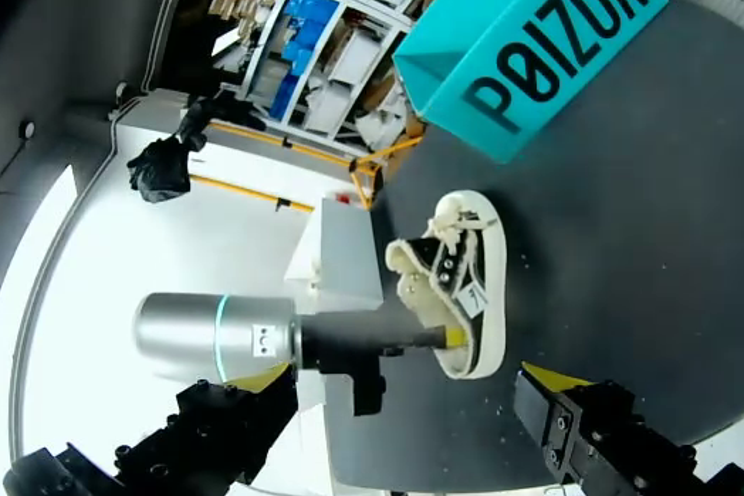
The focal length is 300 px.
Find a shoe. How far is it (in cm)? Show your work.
Position in the image: (452, 269)
Endpoints: (434, 217), (492, 374)
Apparent size = sqrt((492 - 434)^2 + (374 - 217)^2) = 167 px
True size: about 21.3 cm
Distance = focal length * true size / apparent size = 300 * 21.3 / 167 = 38.3 cm
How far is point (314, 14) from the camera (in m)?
1.427
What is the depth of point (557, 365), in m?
0.279
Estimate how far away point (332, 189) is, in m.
2.484
